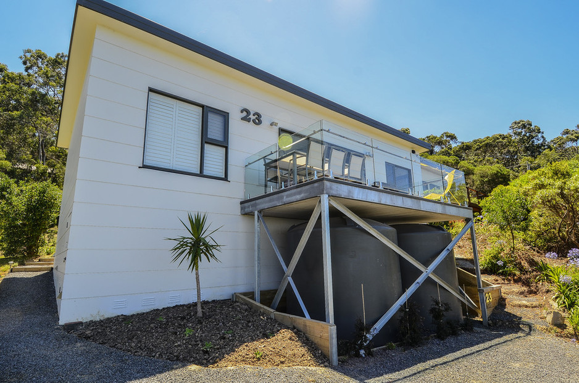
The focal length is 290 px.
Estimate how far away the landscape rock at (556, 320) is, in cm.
575.0
